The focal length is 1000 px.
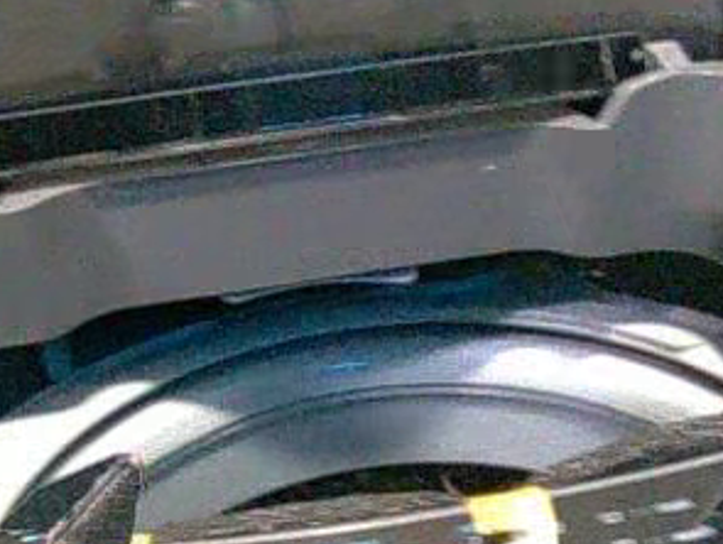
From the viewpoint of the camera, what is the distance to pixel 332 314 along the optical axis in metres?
0.53

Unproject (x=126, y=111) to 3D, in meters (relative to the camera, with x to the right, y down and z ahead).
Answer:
(-0.106, -0.072, 0.450)

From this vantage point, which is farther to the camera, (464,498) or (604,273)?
(604,273)

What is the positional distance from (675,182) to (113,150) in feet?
0.85

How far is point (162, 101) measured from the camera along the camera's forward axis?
452 millimetres

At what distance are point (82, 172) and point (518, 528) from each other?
1.029ft

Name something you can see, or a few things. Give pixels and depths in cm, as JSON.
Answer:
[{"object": "black strip", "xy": [302, 94], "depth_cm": 46.3}, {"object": "raised grey surround", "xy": [327, 219], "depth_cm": 47.3}]

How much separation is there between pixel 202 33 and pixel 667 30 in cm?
22.1

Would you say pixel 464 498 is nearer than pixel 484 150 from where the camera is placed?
Yes

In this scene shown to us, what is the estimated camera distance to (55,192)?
1.445 feet

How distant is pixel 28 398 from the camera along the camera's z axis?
1.542ft

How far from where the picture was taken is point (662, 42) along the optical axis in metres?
0.49

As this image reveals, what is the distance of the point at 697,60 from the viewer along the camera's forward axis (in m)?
0.49

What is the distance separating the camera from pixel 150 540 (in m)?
0.20

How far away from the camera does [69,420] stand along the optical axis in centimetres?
47.4

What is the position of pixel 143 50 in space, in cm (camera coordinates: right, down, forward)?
(-10.1, -10.2, 46.6)

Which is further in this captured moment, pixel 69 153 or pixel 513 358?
pixel 513 358

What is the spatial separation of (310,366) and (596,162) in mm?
179
